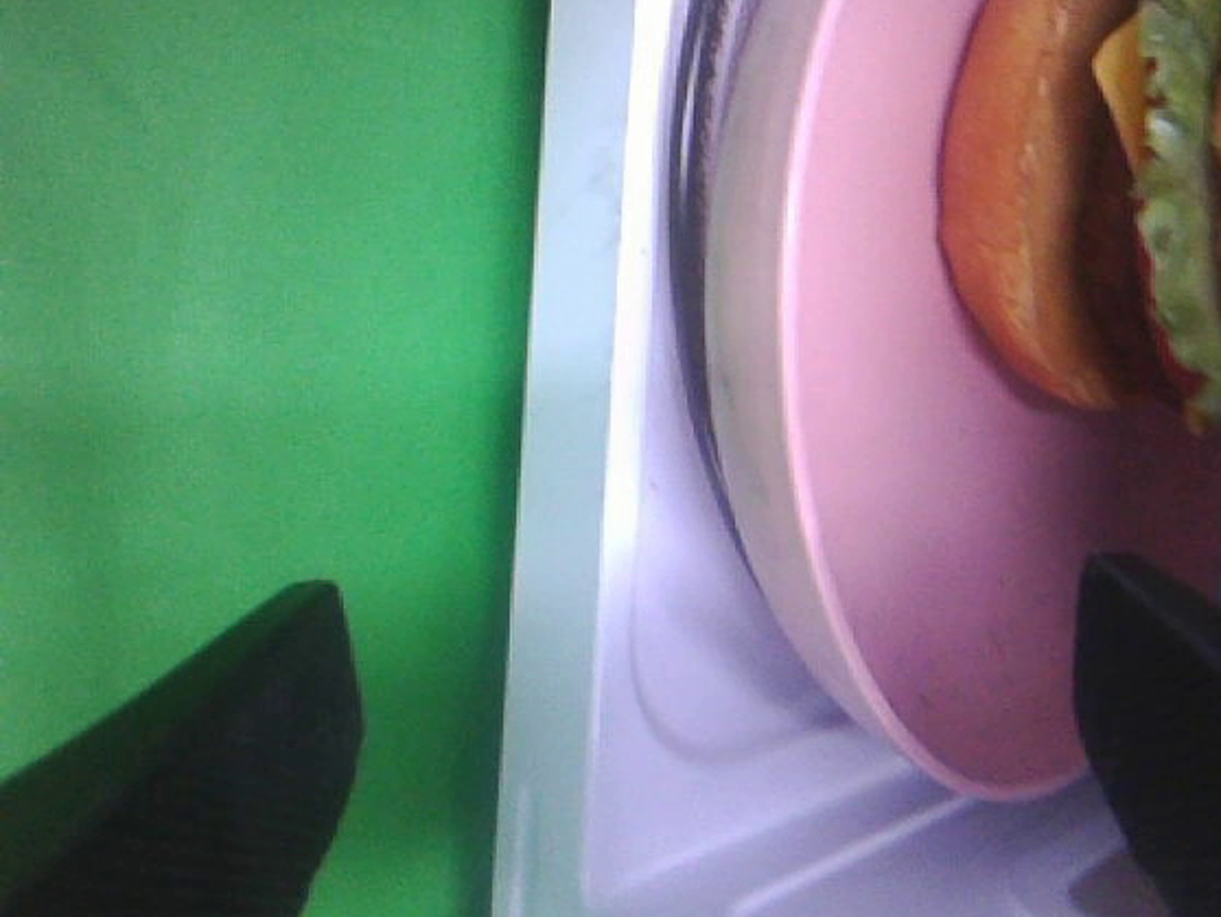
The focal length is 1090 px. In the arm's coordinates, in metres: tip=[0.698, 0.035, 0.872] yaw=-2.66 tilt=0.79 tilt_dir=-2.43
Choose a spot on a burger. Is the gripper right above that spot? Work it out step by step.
Burger: at (1193, 145)
Going straight down, the gripper lands at: (255, 442)
Offset right in the picture ≈ 0.134 m
Offset up in the picture ≈ 0.054 m
Picture right, in the arm's axes = (cos(yaw), sin(yaw)) = (cos(-2.66), sin(-2.66)) = (-0.886, -0.463)
Picture up, in the arm's axes = (-sin(yaw), cos(yaw)) = (0.463, -0.886)
Move = offset right × picture right + offset up × picture up = 0.134 × (-0.886, -0.463) + 0.054 × (0.463, -0.886) = (-0.094, -0.110) m
Target = tip + move = (0.698, 0.035) + (-0.094, -0.110) = (0.604, -0.075) m
Length of the move = √((-0.094)² + (-0.110)²) = 0.145 m
Lined up (within 0.02 m)? 0.145 ≥ 0.02, so no
